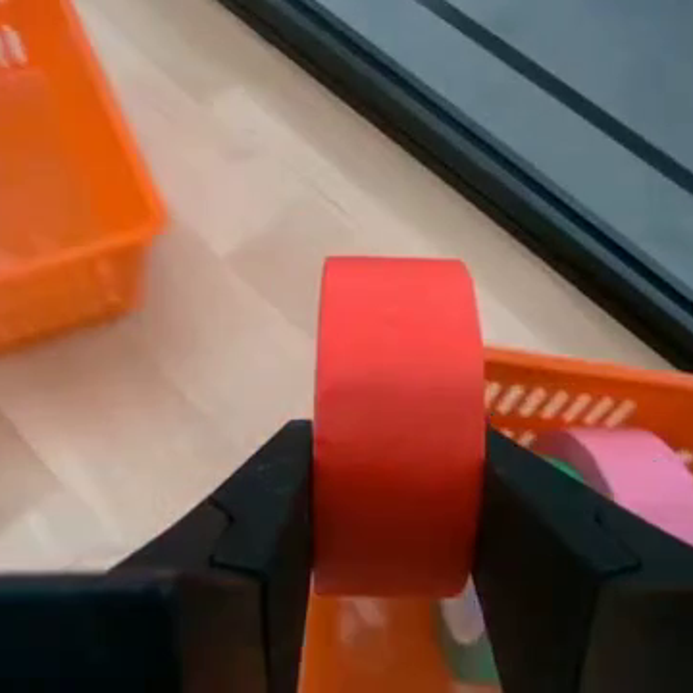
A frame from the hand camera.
Camera depth of the red tape roll at (399, 362) relative to the pink roll at (630, 464): closer.
Taking the pink roll at (630, 464) as reference, the red tape roll at (399, 362) appears on the left side in the photo.
